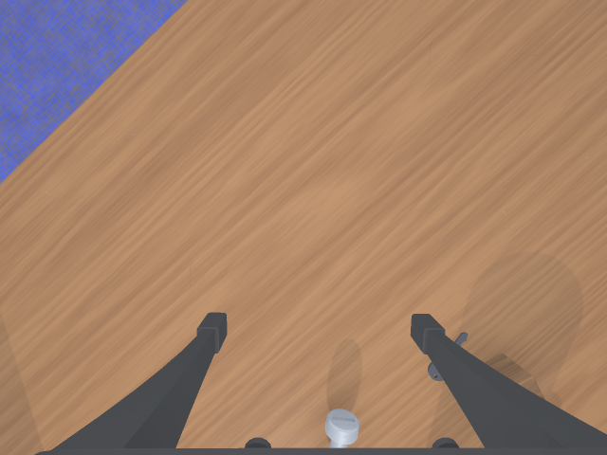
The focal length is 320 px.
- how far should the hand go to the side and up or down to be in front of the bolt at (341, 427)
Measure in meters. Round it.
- 0.03 m right and 0.15 m down in the end effector's frame.
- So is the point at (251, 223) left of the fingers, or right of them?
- Hmm, left.
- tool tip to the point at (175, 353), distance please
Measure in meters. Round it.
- 0.20 m in a straight line.
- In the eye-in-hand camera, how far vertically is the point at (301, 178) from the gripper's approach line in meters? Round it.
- Move 0.07 m up.
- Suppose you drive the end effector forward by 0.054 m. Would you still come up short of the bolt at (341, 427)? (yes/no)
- Yes
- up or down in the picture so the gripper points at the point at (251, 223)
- The answer is up.
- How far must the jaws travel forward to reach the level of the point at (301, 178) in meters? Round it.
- 0.14 m more.
